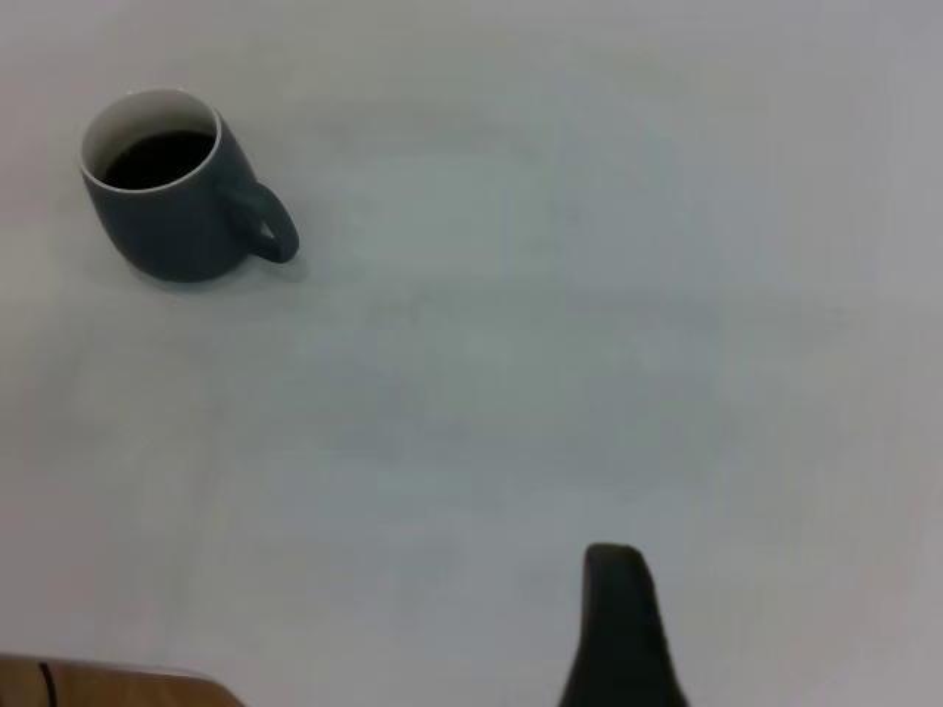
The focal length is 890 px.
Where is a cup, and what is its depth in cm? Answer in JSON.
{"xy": [177, 220], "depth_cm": 51.2}
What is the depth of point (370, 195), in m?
0.596
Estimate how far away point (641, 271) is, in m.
0.565
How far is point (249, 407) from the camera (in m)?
0.520
